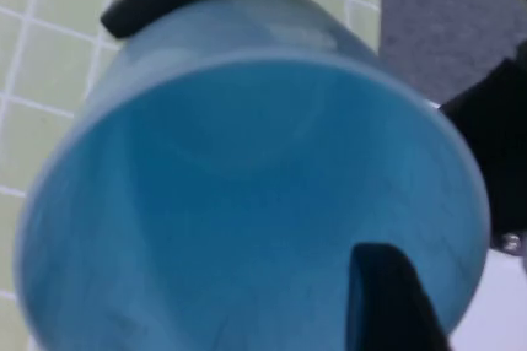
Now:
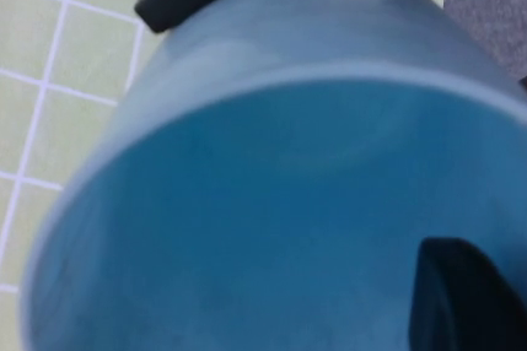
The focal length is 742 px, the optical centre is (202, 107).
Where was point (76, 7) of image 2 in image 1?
[37, 25]
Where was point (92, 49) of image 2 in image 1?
[52, 64]
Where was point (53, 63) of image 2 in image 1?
[15, 76]
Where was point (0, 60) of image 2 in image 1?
out of view
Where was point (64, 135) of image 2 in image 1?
[25, 144]
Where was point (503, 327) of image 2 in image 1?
on the gripper
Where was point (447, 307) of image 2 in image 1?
on the gripper
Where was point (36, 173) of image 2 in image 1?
out of view
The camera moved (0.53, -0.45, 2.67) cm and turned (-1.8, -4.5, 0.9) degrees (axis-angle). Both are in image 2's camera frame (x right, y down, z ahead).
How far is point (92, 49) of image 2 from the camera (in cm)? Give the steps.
Match in image 1: (52, 64)
Lens distortion: small
With the camera's turn undone = (52, 64) rotated by (1.8, 4.5, -0.9) degrees = (111, 43)
Shift in x = 111 - 92 = 19 px
Pixels from centre = 111 - 202 = -91 px
Depth = (focal length * move right - pixels from centre * move ahead) / shift = (742 * 0.53 - (-91) * 2.67) / 19 = (393.26 - (-242.97)) / 19 = 636.23 / 19 = 33.5 cm
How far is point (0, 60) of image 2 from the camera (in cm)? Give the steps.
Match in image 1: out of view, so can't triangulate
Depth by eye ~ 31.2 cm
